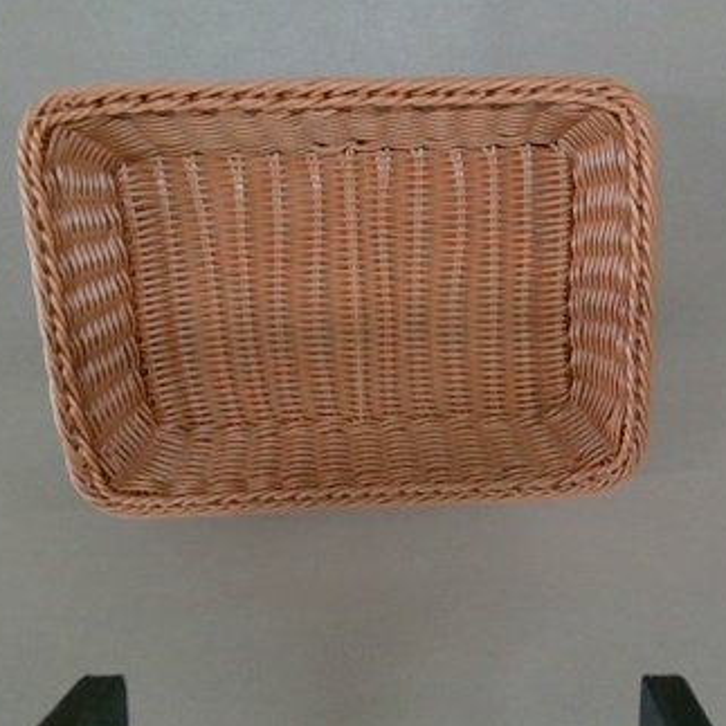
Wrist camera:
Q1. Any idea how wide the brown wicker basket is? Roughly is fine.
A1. 10 inches.

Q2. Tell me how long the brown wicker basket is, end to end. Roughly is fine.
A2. 13 inches.

